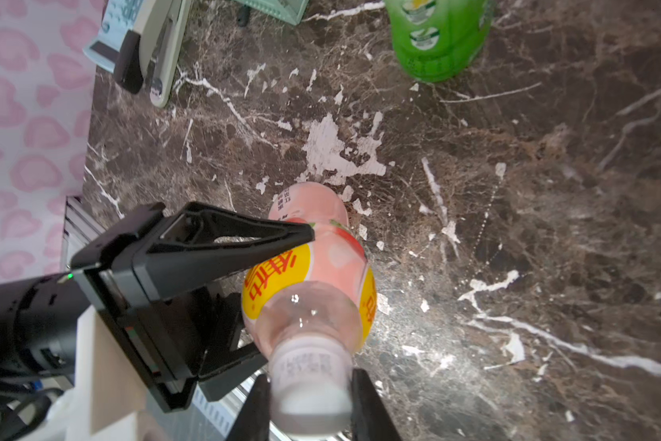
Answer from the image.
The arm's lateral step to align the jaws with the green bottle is 8 cm to the right.
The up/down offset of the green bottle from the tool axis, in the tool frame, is 12 cm up.
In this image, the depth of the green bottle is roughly 16 cm.
